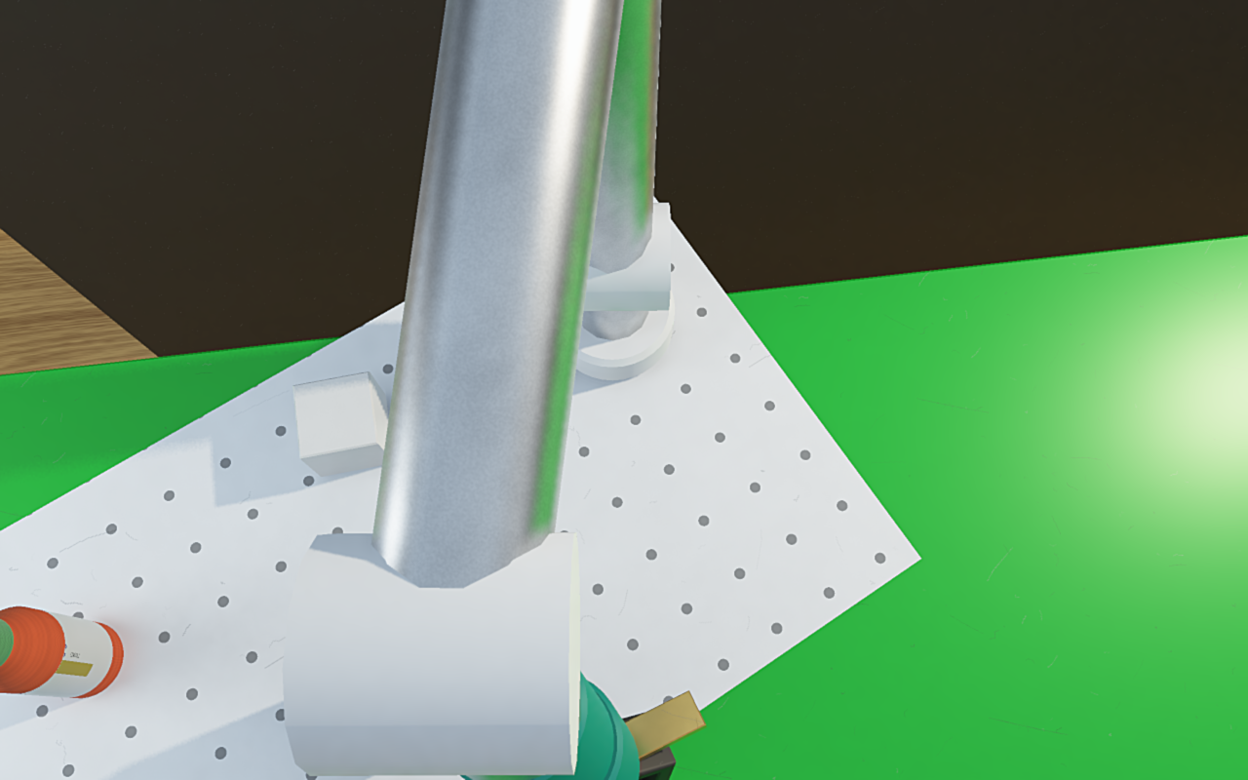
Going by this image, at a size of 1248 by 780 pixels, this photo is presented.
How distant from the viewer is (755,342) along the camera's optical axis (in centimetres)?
72.8

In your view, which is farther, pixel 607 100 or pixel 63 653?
pixel 63 653

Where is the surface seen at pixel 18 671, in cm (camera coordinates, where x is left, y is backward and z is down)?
(33.4, -56.2, 15.5)

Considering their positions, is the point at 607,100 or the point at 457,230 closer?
the point at 457,230

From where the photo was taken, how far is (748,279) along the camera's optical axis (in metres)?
1.329

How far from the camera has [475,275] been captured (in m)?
0.266

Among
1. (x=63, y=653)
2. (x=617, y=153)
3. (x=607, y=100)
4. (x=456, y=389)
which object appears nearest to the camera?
(x=456, y=389)

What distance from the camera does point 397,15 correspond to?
0.781 metres

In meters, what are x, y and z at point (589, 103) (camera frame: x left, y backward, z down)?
(0.009, -0.278, -0.078)

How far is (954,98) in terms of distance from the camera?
98.5 centimetres

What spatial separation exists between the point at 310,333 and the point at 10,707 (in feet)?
2.394

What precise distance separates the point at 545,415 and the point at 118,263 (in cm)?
97.9

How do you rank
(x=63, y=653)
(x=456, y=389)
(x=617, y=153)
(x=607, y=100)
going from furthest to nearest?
1. (x=63, y=653)
2. (x=617, y=153)
3. (x=607, y=100)
4. (x=456, y=389)

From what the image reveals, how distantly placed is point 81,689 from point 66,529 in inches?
4.53

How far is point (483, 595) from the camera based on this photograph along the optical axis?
260mm

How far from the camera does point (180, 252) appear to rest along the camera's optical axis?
1.083 metres

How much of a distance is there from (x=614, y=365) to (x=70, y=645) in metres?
0.369

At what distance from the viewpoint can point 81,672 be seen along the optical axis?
612mm

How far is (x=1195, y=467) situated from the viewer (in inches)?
27.53

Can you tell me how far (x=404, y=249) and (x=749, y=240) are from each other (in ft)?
1.326

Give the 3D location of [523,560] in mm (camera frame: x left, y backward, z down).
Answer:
(26, -268, 45)

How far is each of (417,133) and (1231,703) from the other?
77.3 cm

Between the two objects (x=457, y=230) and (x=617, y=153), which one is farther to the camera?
(x=617, y=153)
